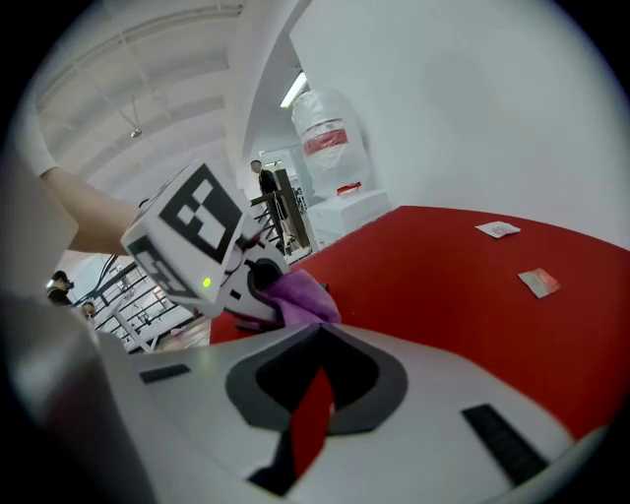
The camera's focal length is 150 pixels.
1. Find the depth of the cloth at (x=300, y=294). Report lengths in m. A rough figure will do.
Approx. 0.17 m.
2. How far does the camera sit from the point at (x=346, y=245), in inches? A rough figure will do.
Approx. 17 in.
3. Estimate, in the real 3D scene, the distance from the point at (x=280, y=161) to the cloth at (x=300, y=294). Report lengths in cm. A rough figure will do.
Approx. 513 cm.
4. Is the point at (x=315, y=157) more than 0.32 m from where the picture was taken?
Yes.
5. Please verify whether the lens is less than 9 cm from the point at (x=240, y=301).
No.
